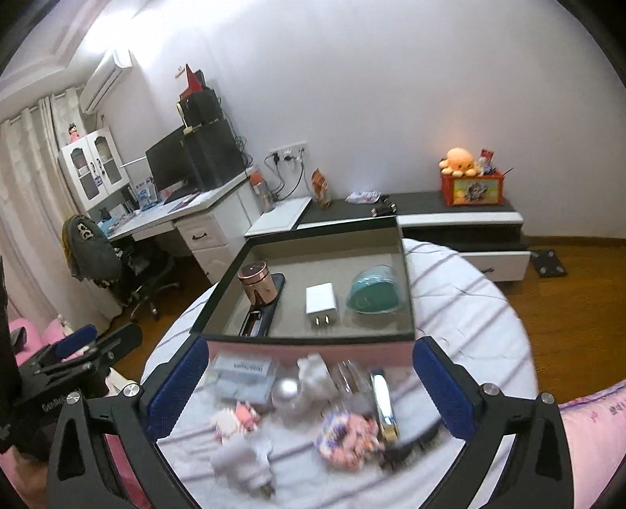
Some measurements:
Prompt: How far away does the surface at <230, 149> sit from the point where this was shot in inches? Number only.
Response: 51.9

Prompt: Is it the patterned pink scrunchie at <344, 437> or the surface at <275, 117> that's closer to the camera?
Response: patterned pink scrunchie at <344, 437>

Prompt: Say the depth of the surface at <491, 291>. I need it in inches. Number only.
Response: 10.7

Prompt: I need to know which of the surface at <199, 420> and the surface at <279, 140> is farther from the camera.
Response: surface at <279, 140>

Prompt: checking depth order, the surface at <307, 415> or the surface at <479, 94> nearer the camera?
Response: surface at <307, 415>

